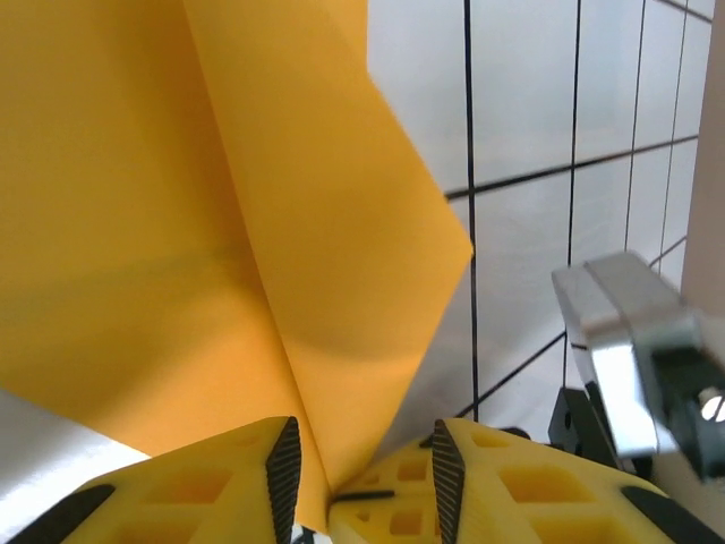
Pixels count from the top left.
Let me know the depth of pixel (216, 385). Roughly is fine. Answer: about 12 centimetres
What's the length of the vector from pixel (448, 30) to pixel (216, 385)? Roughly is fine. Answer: about 14 centimetres
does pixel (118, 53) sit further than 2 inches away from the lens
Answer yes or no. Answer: yes
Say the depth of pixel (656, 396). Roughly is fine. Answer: about 10 centimetres
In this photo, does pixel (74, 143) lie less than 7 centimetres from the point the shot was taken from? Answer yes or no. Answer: no
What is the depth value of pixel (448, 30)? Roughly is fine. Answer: about 16 centimetres
